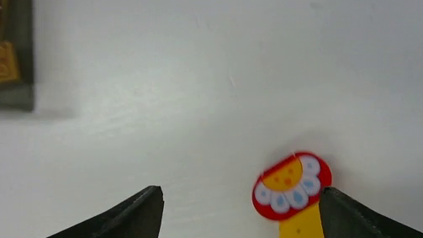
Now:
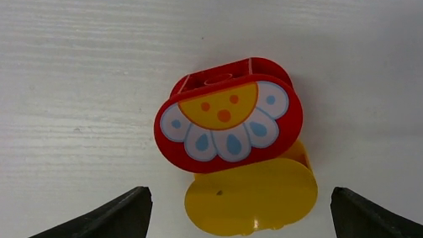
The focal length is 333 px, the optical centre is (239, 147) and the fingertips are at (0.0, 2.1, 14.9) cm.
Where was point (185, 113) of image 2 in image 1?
[267, 186]
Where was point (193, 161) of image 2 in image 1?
[278, 214]
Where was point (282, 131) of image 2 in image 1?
[322, 181]
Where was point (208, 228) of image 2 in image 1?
out of view
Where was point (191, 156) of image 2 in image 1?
[276, 211]
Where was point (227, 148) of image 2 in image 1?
[294, 200]
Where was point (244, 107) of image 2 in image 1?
[297, 173]
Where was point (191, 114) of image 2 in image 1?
[270, 186]
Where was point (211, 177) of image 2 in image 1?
[290, 221]
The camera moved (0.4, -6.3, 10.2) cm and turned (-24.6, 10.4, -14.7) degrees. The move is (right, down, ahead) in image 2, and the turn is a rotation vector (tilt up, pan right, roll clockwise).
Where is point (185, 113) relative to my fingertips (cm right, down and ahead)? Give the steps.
Same point in image 1: (267, 186)
Lens distortion: small
Corrected for the turn = (267, 186) rotated by (24.6, -10.4, 14.7) degrees = (214, 39)
Parallax in y = 39 - 113 = -74 px
Pixels from centre = 39 - 147 = -108 px
Depth = (focal length * move down - pixels from centre * move ahead) / parallax = (333 * (-6.3) - (-108) * 10.2) / (-74) = (-2097.9 - (-1101.6)) / (-74) = -996.3 / (-74) = 13.5 cm
Right of the camera = (x - centre x) * depth / focal length = (185 - 239) * 13.5 / 333 = -2.2 cm
Down from the camera = (y - centre y) * depth / focal length = (113 - 147) * 13.5 / 333 = -1.4 cm
Offset = (right, down, depth) - fingertips = (-2.2, -1.4, 13.5) - (0.0, 2.1, 14.9) = (-2.2, -3.5, -1.4) cm
If I closed now, would that point be between the fingertips? no
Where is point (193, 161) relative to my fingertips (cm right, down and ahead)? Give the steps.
Same point in image 1: (278, 214)
Lens distortion: small
Corrected for the turn = (278, 214) rotated by (24.6, -10.4, 14.7) degrees = (217, 70)
Parallax in y = 70 - 161 = -91 px
Pixels from centre = 70 - 147 = -77 px
Depth = (focal length * move down - pixels from centre * move ahead) / parallax = (333 * (-6.3) - (-77) * 10.2) / (-91) = (-2097.9 - (-785.4)) / (-91) = -1312.5 / (-91) = 14.4 cm
Right of the camera = (x - centre x) * depth / focal length = (193 - 239) * 14.4 / 333 = -2.0 cm
Down from the camera = (y - centre y) * depth / focal length = (161 - 147) * 14.4 / 333 = 0.6 cm
Offset = (right, down, depth) - fingertips = (-2.0, 0.6, 14.4) - (0.0, 2.1, 14.9) = (-2.0, -1.5, -0.5) cm
If I closed now, would that point be between the fingertips? maybe
